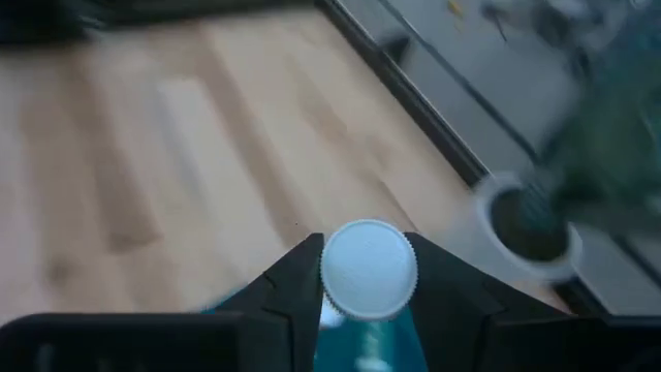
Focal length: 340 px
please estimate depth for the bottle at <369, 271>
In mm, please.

Approx. 87 mm.

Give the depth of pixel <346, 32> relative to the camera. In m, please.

Approx. 0.51 m.

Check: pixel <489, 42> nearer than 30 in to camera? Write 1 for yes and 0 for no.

1

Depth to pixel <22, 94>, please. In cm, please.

Approx. 33 cm.

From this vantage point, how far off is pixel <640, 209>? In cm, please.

Approx. 19 cm.

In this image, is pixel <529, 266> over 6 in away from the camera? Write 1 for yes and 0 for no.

1

